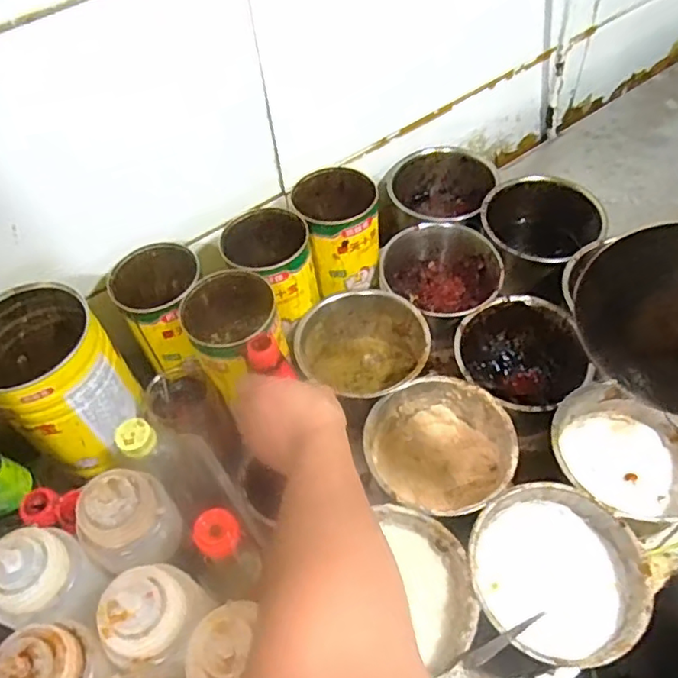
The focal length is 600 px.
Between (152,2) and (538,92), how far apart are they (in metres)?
0.675

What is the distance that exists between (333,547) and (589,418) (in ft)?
1.544

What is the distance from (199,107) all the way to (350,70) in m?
0.212

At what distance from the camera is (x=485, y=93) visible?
936 millimetres

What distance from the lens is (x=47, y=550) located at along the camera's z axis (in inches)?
17.37

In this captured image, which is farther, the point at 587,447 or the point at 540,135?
the point at 540,135

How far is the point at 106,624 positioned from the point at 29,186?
42.4 centimetres

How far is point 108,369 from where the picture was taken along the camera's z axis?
600mm

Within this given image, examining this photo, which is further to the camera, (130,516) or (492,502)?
(492,502)

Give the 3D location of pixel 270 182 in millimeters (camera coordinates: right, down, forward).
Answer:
(-88, -202, 776)

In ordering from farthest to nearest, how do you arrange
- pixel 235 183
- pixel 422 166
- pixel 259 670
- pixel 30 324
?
1. pixel 422 166
2. pixel 235 183
3. pixel 30 324
4. pixel 259 670

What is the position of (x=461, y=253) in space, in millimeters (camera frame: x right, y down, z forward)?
(165, -116, 809)

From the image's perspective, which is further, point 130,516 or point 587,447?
point 587,447

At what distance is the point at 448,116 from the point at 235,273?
46.0 centimetres

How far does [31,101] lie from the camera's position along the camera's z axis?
1.829 ft

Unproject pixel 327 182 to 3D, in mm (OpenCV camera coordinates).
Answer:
(-15, -195, 746)

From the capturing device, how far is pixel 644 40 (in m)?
1.118

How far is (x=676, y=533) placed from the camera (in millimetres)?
636

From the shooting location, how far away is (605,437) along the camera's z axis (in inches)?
27.24

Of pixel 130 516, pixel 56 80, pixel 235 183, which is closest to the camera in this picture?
pixel 130 516

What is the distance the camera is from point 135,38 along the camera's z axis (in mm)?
581

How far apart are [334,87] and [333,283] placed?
252mm

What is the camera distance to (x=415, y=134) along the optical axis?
88.4 centimetres
